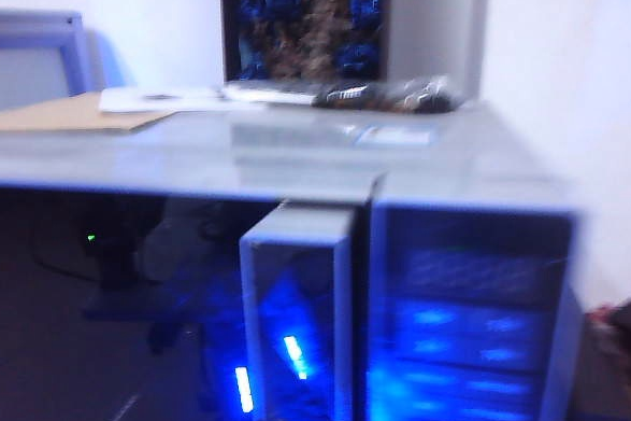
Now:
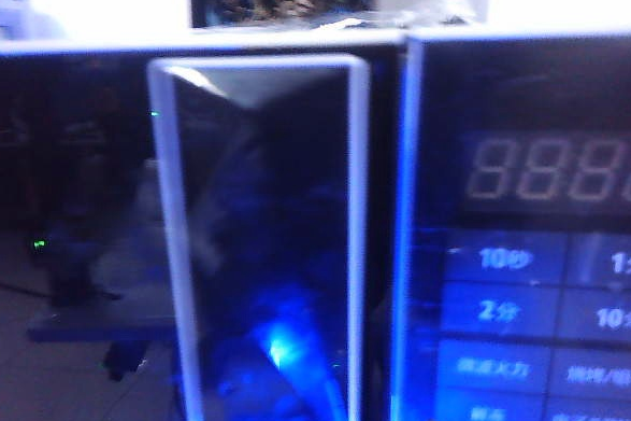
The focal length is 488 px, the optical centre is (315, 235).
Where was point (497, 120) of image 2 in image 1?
[424, 245]
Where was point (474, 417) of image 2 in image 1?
[415, 406]
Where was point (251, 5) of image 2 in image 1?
[277, 35]
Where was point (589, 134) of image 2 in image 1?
[475, 255]
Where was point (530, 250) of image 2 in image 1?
[445, 314]
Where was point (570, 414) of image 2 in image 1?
[472, 407]
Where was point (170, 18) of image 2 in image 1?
[205, 39]
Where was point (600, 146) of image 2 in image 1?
[481, 262]
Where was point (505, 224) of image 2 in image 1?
[431, 299]
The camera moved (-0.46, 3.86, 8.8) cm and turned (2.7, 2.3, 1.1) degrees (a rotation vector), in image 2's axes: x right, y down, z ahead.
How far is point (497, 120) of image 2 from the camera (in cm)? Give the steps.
In image 1: (424, 245)
Lens distortion: small
Without the rotation = (424, 245) rotated by (-2.7, -2.3, -1.1) degrees = (404, 266)
Parallax in y = 266 − 120 = 146 px
Pixels from centre = 266 − 235 = 31 px
Depth = (focal length × move down − pixels from centre × move ahead) ÷ parallax = (488 × 3.86 − 31 × 8.8) ÷ 146 = (1883.68 − 272.8) ÷ 146 = 1610.88 ÷ 146 = 11.0 cm
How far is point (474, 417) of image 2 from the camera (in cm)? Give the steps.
In image 1: (415, 406)
Lens distortion: small
Without the rotation = (415, 406) rotated by (-2.7, -2.3, -1.1) degrees = (400, 429)
Parallax in x = 400 − 474 = -74 px
Pixels from centre = 400 − 315 = 85 px
Depth = (focal length × move right − pixels from centre × move ahead) ÷ parallax = (488 × (-0.46) − 85 × 8.8) ÷ (-74) = (-224.48 − 748) ÷ (-74) = -972.48 ÷ (-74) = 13.1 cm
